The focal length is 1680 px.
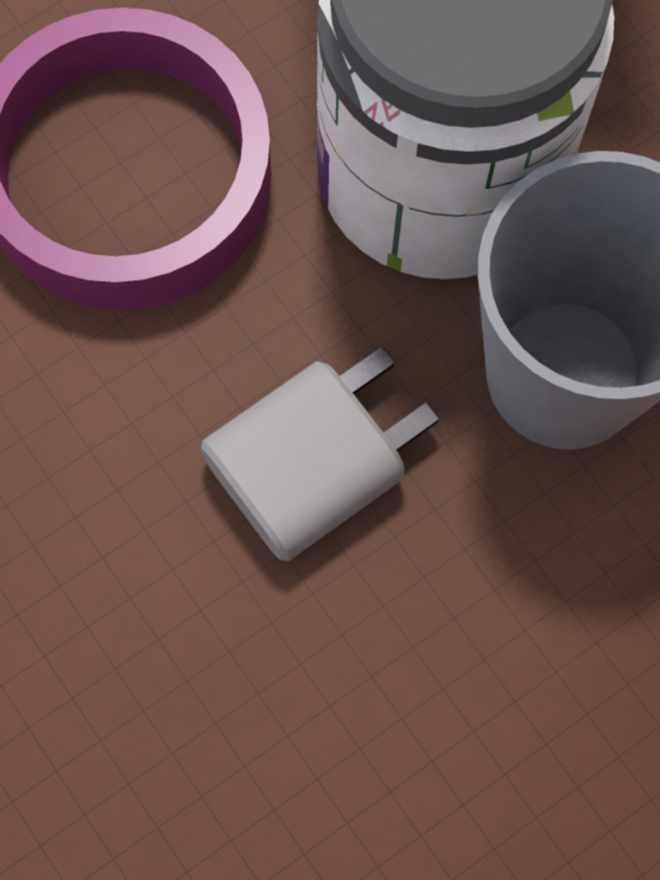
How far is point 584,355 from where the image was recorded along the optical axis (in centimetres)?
51.7

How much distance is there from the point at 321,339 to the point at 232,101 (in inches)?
3.11

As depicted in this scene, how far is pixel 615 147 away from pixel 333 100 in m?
0.125

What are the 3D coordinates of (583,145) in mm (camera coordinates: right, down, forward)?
(82, -95, 541)

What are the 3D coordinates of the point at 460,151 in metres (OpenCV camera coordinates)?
(0.034, -0.075, 0.437)

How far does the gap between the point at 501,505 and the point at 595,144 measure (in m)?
0.125

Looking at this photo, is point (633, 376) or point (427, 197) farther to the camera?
point (633, 376)

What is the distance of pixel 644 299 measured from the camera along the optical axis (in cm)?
49.7

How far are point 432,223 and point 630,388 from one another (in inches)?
3.35

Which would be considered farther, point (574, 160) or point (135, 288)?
point (135, 288)

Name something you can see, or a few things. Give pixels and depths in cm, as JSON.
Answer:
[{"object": "charger", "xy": [311, 454], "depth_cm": 48.8}]

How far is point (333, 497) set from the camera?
1.594 ft

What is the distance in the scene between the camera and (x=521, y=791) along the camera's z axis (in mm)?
483

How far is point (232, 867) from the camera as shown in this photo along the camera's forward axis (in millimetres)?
477

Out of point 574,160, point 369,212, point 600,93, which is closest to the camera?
point 574,160

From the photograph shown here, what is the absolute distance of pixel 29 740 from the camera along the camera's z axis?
19.14 inches

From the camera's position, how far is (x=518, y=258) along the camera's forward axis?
479mm

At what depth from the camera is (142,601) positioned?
0.498m
